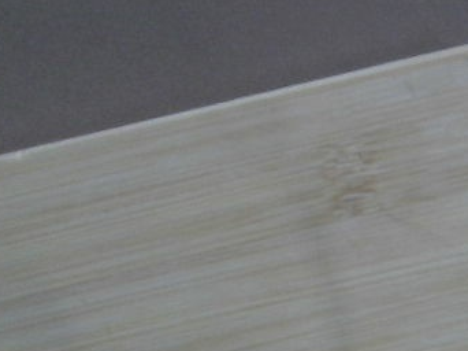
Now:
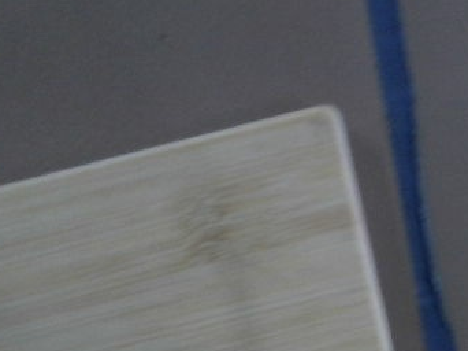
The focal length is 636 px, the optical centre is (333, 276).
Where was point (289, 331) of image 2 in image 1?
[441, 294]
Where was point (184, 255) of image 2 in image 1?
[326, 207]
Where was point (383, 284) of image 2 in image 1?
out of view
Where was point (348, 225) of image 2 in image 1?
out of view
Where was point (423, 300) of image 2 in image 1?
out of view
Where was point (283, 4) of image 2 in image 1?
out of view
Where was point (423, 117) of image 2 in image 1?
out of view
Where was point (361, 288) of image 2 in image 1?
out of view
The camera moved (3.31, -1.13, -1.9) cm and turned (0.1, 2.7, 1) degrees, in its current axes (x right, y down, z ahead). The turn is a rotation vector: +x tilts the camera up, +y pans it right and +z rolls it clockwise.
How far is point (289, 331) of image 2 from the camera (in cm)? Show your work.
Same point in image 1: (441, 294)
Lens distortion: small
Corrected for the turn = (441, 294) rotated by (-0.1, -2.7, -1) degrees = (411, 293)
Shift in x = 411 - 289 = 122 px
Pixels from centre = 411 - 333 = 78 px
Depth = (focal length × move right - pixels from centre × move ahead) / shift = (636 × 3.31 - 78 × (-1.9)) / 122 = (2105.16 - (-148.2)) / 122 = 2253.36 / 122 = 18.5 cm
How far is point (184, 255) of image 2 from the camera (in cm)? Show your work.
Same point in image 1: (326, 207)
Lens distortion: small
Corrected for the turn = (326, 207) rotated by (-0.1, -2.7, -1) degrees = (295, 208)
Shift in x = 295 - 184 = 111 px
Pixels from centre = 295 - 333 = -38 px
Depth = (focal length × move right - pixels from centre × move ahead) / shift = (636 × 3.31 - (-38) × (-1.9)) / 111 = (2105.16 - 72.2) / 111 = 2032.96 / 111 = 18.3 cm
